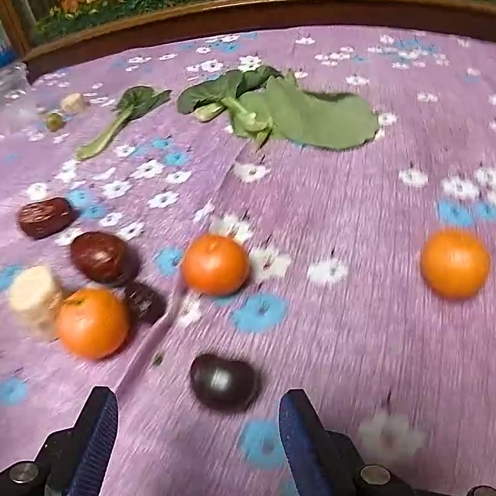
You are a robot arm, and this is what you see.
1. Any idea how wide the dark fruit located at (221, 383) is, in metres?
The dark fruit located at (221, 383): about 0.028 metres.
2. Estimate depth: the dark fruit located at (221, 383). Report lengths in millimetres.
About 153 millimetres.
